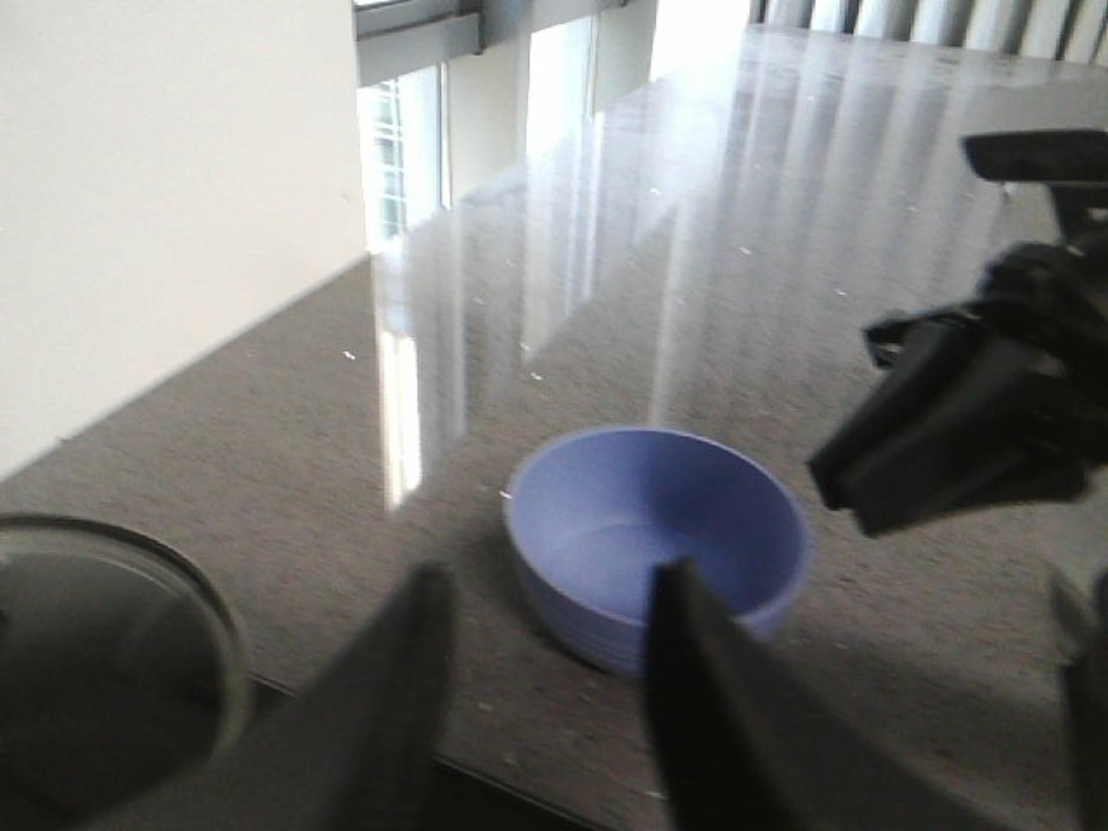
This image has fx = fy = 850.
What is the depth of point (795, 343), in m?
0.723
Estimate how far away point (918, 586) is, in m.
0.484
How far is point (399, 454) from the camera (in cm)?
56.0
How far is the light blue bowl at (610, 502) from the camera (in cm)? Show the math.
True size ≈ 14.7 cm
Edges: (519, 578), (793, 501)
Apparent size = √((793 - 519)² + (578 - 501)²) = 285 px
Distance from the camera = focal length × true size / apparent size = 850 × 14.7 / 285 = 43.8 cm
